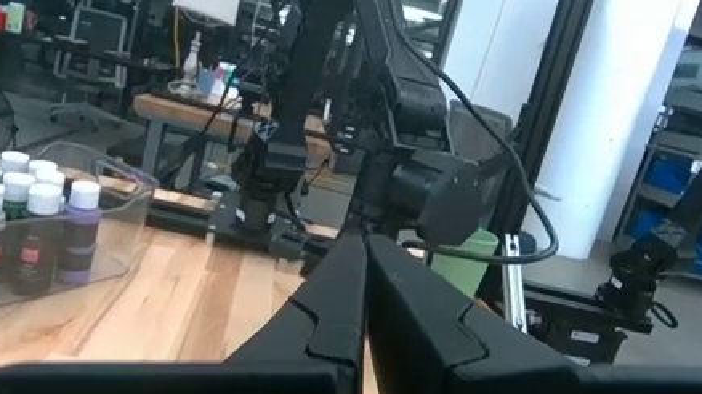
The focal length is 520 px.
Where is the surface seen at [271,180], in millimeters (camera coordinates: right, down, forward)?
(-112, -24, 724)

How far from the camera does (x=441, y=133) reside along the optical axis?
50.2 centimetres

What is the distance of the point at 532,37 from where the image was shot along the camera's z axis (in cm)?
401.7

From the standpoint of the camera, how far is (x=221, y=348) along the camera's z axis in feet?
1.595

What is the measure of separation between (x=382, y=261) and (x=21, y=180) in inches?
19.22

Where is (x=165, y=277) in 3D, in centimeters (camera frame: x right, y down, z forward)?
(-21.2, 9.2, 58.9)

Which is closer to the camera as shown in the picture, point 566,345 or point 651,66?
point 566,345

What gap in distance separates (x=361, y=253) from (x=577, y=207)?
4160mm

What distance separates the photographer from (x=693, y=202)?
2.586ft

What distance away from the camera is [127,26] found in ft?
12.116

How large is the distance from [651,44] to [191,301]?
13.490 feet

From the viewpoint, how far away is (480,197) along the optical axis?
45.8 centimetres

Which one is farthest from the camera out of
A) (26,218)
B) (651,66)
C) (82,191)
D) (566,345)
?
(651,66)

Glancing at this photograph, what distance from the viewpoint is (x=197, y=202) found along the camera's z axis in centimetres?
83.4

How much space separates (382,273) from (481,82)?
4.211m

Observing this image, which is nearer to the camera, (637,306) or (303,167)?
(303,167)

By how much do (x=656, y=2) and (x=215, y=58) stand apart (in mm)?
3247

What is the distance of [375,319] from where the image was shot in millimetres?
92

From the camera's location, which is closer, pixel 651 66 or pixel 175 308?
pixel 175 308

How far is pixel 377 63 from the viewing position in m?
0.501

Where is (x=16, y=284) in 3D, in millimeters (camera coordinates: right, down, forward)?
(-301, 79, 454)

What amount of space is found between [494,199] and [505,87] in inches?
138.92

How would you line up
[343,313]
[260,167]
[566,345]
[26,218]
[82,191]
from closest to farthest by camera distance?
1. [343,313]
2. [26,218]
3. [82,191]
4. [260,167]
5. [566,345]
